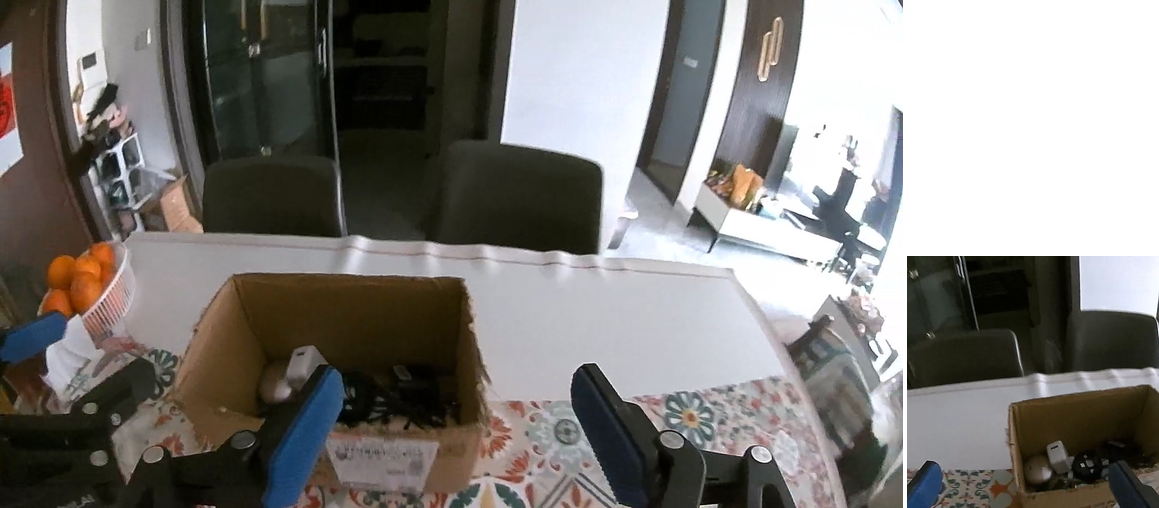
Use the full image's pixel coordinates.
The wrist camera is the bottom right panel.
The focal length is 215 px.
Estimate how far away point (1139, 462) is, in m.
0.321
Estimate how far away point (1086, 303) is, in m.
1.250
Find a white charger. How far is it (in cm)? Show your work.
Location: (1058, 456)
Endpoints: (1051, 443), (1065, 473)
Size in pixels = √((1065 - 1051)² + (473 - 443)²) = 33 px
True size ≈ 5.7 cm
Distance = focal length · true size / size in pixels = 215 · 5.7 / 33 = 37.1 cm
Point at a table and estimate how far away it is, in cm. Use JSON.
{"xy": [964, 417], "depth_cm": 52.3}
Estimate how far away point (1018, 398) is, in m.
0.554
